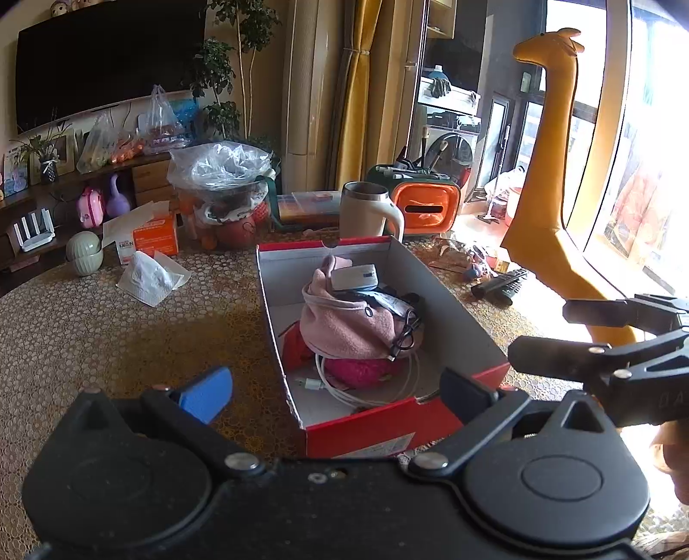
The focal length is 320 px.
Between the point at (455, 231) and the point at (285, 306), how far is it?
1) 0.26m
2) 0.44m
3) 0.74m
4) 0.16m
2)

Camera-to-point at (121, 59) range?
1) 0.48m
2) 0.22m
3) 1.04m
3)

Which sits closer to the camera, the point at (285, 306) or the point at (424, 197), in this frame?
1) the point at (424, 197)
2) the point at (285, 306)
2)

